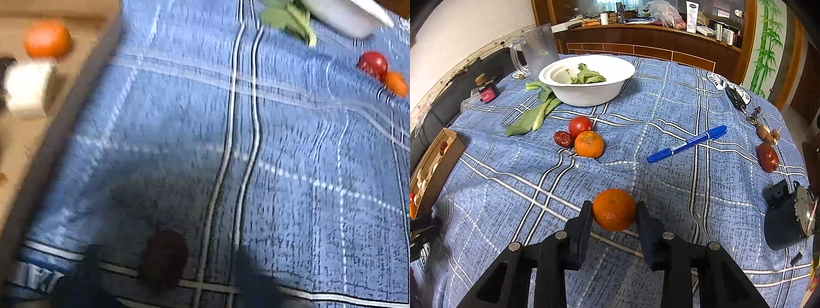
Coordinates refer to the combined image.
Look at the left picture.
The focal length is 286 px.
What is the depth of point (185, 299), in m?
0.120
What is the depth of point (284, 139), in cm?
16.3
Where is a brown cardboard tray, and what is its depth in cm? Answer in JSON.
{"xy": [80, 82], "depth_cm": 14.0}
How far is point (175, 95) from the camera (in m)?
0.180
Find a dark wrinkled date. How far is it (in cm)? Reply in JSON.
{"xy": [164, 266], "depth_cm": 11.4}
